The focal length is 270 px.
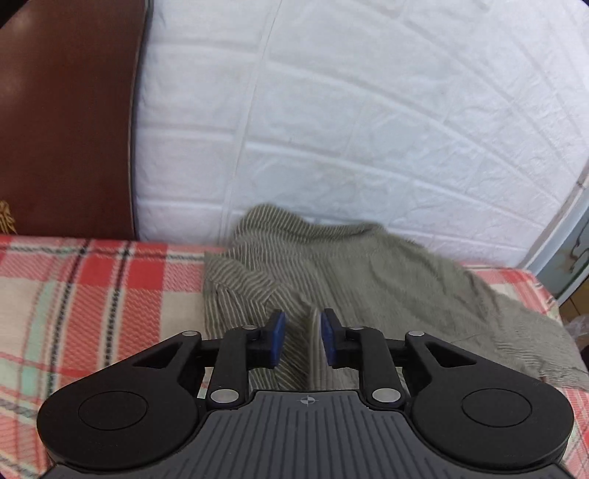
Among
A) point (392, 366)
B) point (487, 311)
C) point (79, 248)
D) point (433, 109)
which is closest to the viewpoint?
point (392, 366)

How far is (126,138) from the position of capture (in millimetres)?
177

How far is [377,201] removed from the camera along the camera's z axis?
1.047 ft

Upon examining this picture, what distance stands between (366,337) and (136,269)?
0.202m

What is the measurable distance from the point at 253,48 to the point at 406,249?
9.85 inches

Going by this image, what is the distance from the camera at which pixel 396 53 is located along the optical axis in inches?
7.65

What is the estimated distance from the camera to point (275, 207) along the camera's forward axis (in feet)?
0.893

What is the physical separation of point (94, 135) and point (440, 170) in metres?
0.372

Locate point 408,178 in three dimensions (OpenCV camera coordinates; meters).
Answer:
(0.123, -0.084, 0.306)

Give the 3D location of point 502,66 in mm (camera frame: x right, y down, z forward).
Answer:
(237, -218, 207)

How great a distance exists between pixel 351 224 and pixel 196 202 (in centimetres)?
18.0

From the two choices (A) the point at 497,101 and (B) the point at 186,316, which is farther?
(A) the point at 497,101

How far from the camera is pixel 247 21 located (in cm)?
15.4

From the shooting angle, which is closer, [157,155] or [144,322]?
[144,322]

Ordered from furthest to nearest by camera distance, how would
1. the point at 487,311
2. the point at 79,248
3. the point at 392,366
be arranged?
the point at 487,311 > the point at 79,248 > the point at 392,366

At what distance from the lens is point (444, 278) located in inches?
11.34

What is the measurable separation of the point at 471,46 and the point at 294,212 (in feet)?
0.914

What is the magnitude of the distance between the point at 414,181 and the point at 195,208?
9.94 inches

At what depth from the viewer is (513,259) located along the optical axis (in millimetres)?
550

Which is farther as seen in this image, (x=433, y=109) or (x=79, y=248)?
(x=433, y=109)

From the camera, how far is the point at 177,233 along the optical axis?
276 mm

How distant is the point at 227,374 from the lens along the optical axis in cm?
7.0

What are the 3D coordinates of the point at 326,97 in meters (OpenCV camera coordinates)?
(0.020, -0.134, 0.218)
